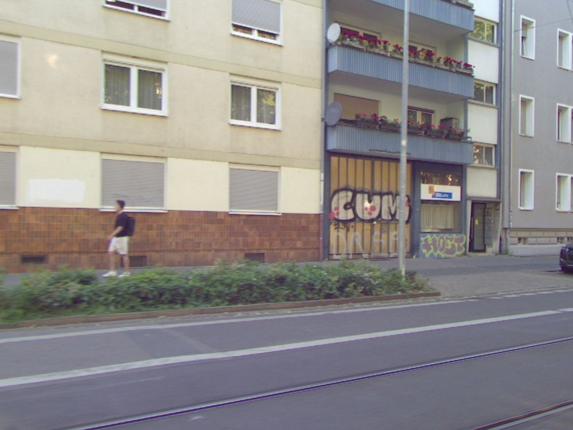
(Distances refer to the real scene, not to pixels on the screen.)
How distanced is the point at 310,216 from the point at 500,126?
11217mm

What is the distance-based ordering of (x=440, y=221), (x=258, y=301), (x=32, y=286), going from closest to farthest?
1. (x=32, y=286)
2. (x=258, y=301)
3. (x=440, y=221)

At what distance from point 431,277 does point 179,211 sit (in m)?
7.47

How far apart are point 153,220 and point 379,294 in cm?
707

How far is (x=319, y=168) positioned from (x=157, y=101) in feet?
19.7

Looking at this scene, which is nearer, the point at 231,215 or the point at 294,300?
the point at 294,300

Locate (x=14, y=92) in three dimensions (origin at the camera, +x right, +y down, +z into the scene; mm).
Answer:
(-7028, -3019, 12641)

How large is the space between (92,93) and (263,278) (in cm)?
747

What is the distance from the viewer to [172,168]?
15.0 m

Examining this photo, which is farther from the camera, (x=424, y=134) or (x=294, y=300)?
(x=424, y=134)

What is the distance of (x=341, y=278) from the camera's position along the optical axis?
11.5 m

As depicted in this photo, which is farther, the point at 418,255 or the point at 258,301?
the point at 418,255

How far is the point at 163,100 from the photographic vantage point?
48.8ft

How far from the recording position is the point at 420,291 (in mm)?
11761

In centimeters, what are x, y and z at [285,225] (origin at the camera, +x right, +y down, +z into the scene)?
(-5, 35, 1720)

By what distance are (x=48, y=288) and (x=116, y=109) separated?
285 inches

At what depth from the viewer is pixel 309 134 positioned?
17803 mm

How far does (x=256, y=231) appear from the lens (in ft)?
54.5

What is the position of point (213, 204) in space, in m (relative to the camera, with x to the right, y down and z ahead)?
(-2.32, -0.31, 15.75)

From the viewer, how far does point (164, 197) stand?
14.9 metres

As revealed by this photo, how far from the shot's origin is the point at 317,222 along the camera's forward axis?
1782 cm

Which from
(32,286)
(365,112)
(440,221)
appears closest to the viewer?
(32,286)

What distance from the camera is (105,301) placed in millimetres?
8322
